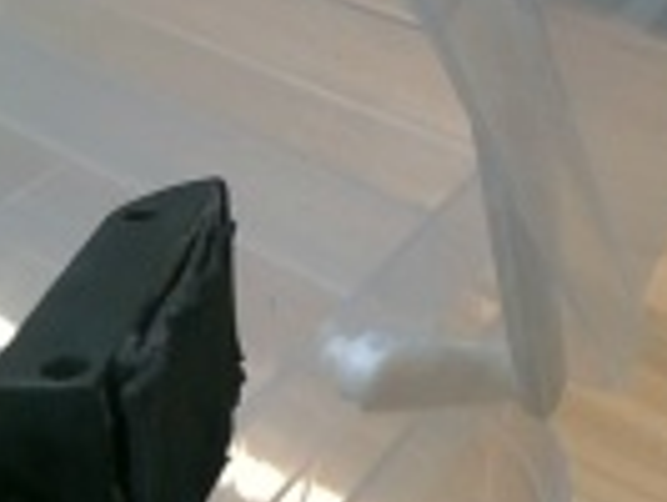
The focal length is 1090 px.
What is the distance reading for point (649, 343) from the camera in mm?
373

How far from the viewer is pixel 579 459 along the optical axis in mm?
341

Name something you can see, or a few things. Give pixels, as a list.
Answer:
- lid [483,77]

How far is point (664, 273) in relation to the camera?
39.8 centimetres

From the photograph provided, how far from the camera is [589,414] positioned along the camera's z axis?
13.90 inches
